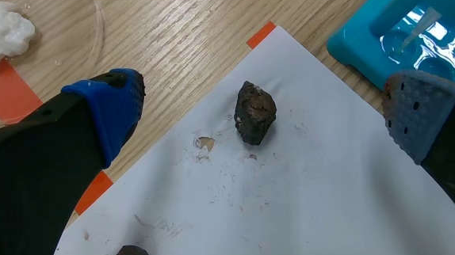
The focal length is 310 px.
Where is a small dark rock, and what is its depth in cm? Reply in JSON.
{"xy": [254, 110], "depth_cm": 13.7}
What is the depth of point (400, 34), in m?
0.16
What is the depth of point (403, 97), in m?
0.10
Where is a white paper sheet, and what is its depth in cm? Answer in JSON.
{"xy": [330, 195], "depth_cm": 14.7}
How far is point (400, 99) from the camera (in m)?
0.10
